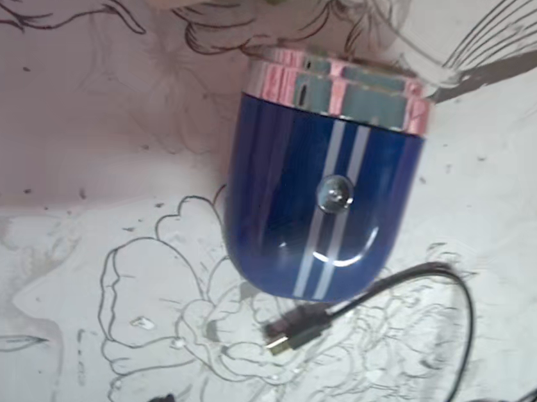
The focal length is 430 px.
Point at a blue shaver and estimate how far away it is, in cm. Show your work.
Location: (334, 116)
Endpoints: (299, 299), (343, 59)
Size in pixels = √((343 - 299)² + (299 - 59)²) = 244 px
True size ≈ 6.7 cm
Distance from the camera = focal length × true size / size in pixels = 430 × 6.7 / 244 = 11.8 cm
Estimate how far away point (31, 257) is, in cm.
13.7
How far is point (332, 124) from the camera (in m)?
0.118
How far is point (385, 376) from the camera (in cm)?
18.3
